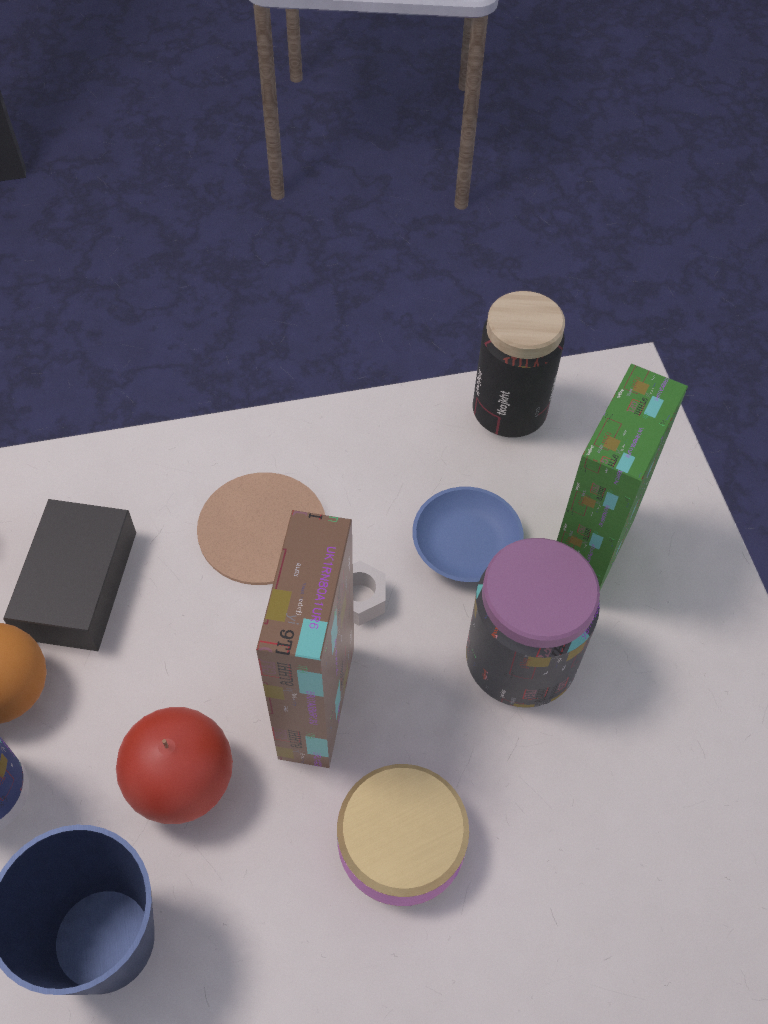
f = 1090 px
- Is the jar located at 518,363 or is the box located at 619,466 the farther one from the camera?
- the jar
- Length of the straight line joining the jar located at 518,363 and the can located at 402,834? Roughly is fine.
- around 35 cm
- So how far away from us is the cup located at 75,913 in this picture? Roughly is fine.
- around 69 cm
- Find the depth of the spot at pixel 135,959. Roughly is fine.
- around 62 cm
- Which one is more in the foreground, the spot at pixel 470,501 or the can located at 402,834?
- the can located at 402,834
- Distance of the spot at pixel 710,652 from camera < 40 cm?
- no
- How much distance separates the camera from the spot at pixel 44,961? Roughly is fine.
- around 65 cm
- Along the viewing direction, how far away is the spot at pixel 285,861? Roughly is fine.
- around 71 cm
